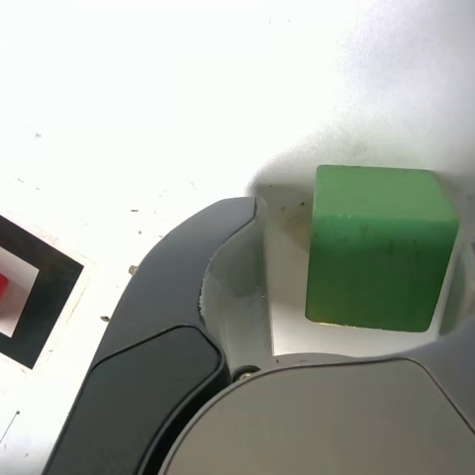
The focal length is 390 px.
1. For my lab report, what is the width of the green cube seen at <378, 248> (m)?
Approximately 0.038 meters.
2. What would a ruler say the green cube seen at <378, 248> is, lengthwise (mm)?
Roughly 54 millimeters at its longest.
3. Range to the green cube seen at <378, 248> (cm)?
About 10.5 centimeters.
